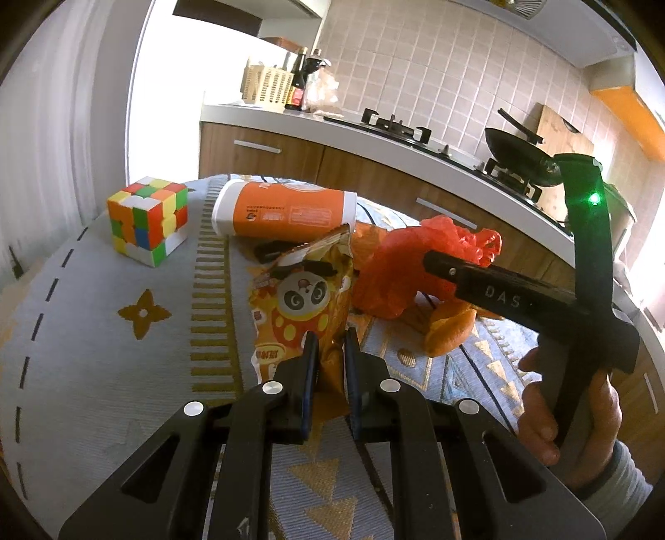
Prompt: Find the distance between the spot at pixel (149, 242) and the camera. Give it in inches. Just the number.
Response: 6.3

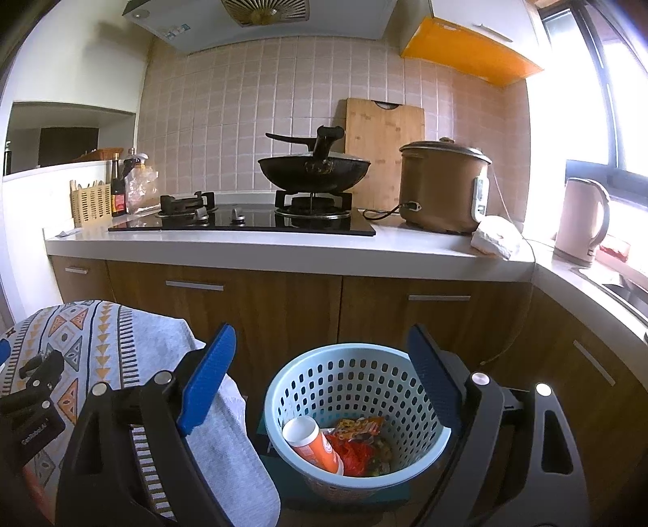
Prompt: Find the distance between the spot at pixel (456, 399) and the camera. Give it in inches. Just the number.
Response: 2.5

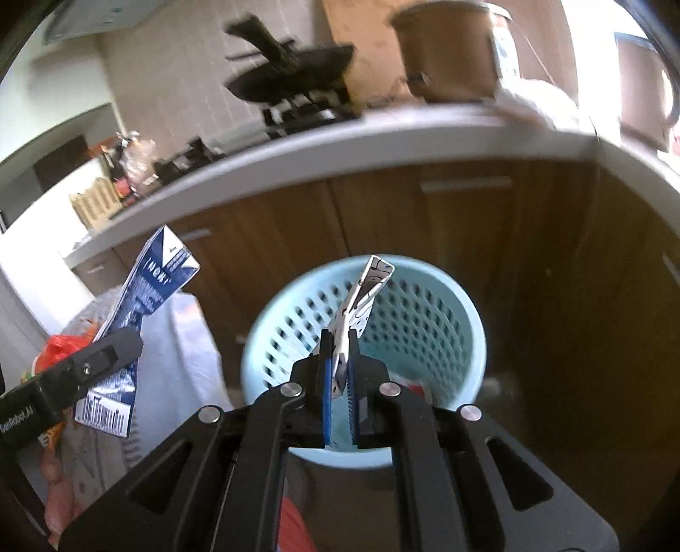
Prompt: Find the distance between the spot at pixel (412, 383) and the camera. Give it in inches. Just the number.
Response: 16.7

